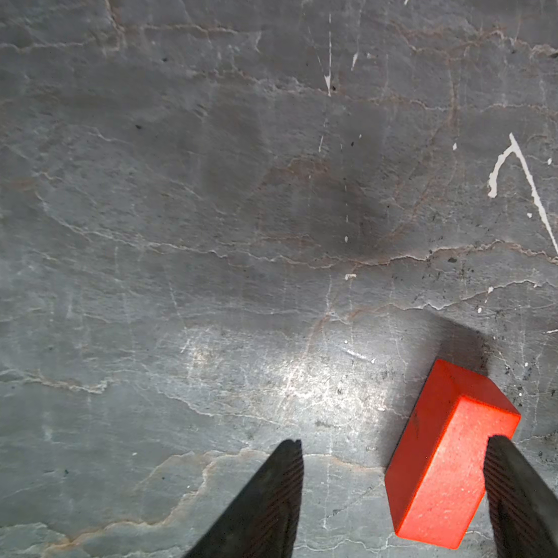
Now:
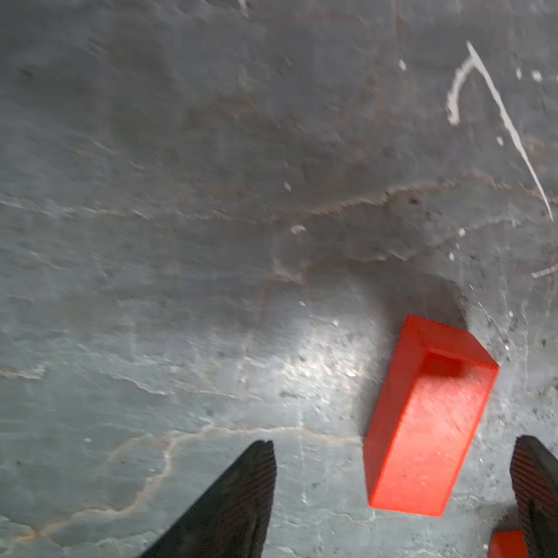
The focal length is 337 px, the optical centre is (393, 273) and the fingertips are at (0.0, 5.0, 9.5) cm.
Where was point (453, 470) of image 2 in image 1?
[473, 507]
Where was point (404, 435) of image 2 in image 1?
[434, 471]
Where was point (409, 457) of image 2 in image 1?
[436, 491]
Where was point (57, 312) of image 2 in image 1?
[128, 334]
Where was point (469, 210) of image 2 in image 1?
[498, 270]
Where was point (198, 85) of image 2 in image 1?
[282, 148]
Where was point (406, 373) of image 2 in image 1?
[437, 412]
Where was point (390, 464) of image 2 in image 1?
[418, 497]
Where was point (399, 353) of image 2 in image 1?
[427, 392]
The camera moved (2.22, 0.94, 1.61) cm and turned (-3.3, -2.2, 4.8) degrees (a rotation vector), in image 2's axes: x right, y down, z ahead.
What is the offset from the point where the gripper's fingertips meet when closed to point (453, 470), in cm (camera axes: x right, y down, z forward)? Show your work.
Match in image 1: (473, 507)
Lens distortion: small
Without the rotation = (473, 507) rotated by (3.3, 2.2, -4.8) degrees = (502, 474)
Parallax in x = 502 - 453 = 49 px
Pixels from centre = 502 - 393 = 109 px
Depth = (focal length * move right - pixels from centre * move ahead) / parallax = (337 * 2.22 - 109 * 1.61) / 49 = (748.14 - 175.49) / 49 = 572.65 / 49 = 11.7 cm
Right of the camera ~ 2.1 cm
Down from the camera ~ 6.4 cm
Offset = (right, down, depth) - fingertips = (2.1, 6.4, 11.7) - (0.0, 5.0, 9.5) = (2.1, 1.4, 2.2) cm
Between the fingers? no
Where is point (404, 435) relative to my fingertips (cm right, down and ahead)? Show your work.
Match in image 1: (434, 471)
Lens distortion: small
Without the rotation = (434, 471) rotated by (3.3, 2.2, -4.8) degrees = (461, 442)
Parallax in x = 461 - 404 = 57 px
Pixels from centre = 461 - 393 = 68 px
Depth = (focal length * move right - pixels from centre * move ahead) / parallax = (337 * 2.22 - 68 * 1.61) / 57 = (748.14 - 109.48) / 57 = 638.66 / 57 = 11.2 cm
Right of the camera ~ 0.4 cm
Down from the camera ~ 5.1 cm
Offset = (right, down, depth) - fingertips = (0.4, 5.1, 11.2) - (0.0, 5.0, 9.5) = (0.4, 0.1, 1.7) cm
Between the fingers? maybe
